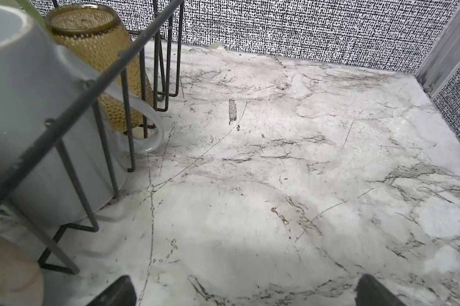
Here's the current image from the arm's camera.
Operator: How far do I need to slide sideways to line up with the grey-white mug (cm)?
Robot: Left 10.0 cm.
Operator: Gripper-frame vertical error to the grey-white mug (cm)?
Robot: Up 7.4 cm.
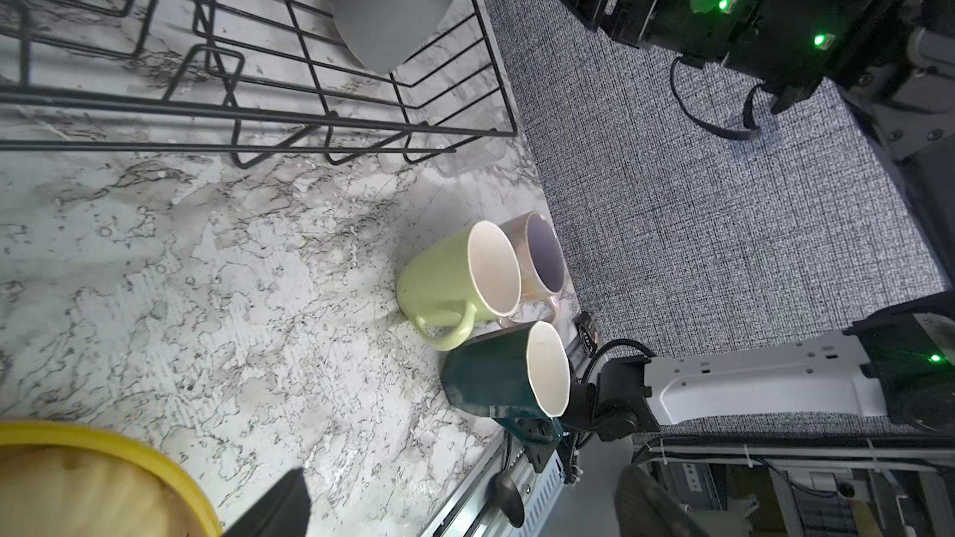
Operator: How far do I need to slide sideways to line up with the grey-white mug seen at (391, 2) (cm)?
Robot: Left 5.5 cm.
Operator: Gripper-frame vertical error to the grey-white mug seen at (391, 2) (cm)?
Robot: Up 14.9 cm.
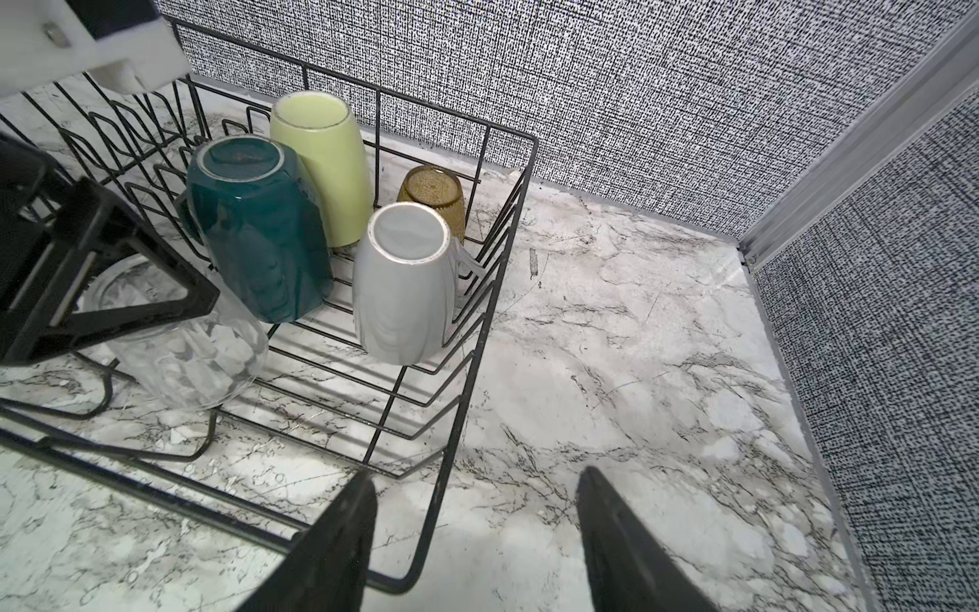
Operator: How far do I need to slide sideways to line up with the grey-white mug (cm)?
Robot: Left 3.7 cm.
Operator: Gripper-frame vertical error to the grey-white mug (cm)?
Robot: Up 1.1 cm.
